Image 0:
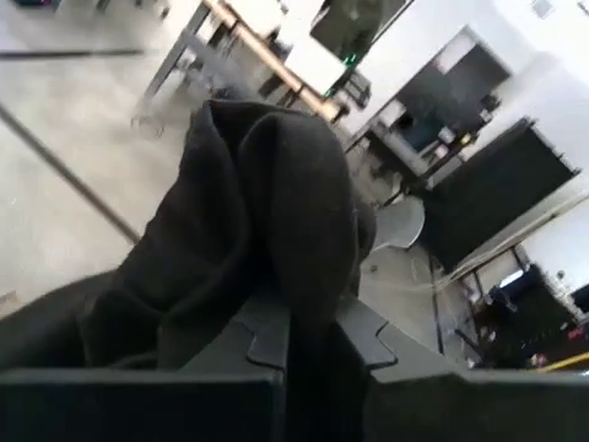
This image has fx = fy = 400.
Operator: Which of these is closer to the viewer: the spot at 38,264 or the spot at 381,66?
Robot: The spot at 38,264.
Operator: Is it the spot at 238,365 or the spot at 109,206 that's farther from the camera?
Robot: The spot at 109,206.
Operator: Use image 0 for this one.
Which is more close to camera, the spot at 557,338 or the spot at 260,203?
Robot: The spot at 260,203.
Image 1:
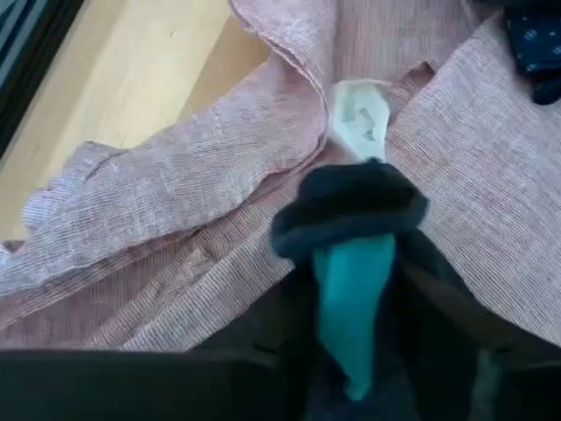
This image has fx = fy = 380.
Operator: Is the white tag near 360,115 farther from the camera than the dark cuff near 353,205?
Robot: Yep.
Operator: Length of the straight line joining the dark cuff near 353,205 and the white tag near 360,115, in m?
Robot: 0.07 m.
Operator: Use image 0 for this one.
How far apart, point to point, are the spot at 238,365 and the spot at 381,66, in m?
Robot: 4.48 m.
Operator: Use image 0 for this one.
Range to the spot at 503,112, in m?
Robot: 4.48 m.
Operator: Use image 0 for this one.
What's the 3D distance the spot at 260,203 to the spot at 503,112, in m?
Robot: 5.05 m.
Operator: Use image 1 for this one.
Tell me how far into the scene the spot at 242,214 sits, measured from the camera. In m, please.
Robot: 0.13 m.
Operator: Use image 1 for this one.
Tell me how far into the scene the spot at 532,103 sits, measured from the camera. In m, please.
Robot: 0.16 m.
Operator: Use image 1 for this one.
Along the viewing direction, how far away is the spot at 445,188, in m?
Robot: 0.14 m.
